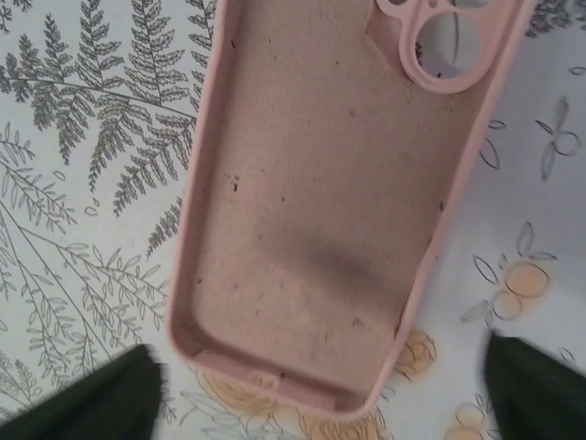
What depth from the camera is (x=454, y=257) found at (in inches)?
4.68

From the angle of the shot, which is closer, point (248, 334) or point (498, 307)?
point (498, 307)

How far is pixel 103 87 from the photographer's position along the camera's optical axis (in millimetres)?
135

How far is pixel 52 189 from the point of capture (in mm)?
148

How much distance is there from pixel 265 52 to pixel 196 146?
0.036 meters

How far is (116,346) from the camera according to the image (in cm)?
15.6

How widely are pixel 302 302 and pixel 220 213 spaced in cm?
4.1

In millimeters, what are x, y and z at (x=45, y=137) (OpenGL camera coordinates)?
(-87, 29, -144)

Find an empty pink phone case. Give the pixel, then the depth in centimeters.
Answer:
(334, 202), 12.4 centimeters

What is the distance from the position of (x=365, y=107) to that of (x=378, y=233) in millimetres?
39

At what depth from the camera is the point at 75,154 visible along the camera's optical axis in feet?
0.467

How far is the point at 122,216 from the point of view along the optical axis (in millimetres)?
143

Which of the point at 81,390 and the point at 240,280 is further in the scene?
the point at 240,280

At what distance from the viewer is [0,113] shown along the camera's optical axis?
146 millimetres

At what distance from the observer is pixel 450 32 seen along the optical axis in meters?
0.106

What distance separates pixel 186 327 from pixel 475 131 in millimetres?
116

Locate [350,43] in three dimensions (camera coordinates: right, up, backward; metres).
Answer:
(0.017, 0.051, -0.113)

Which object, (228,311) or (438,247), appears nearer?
(438,247)
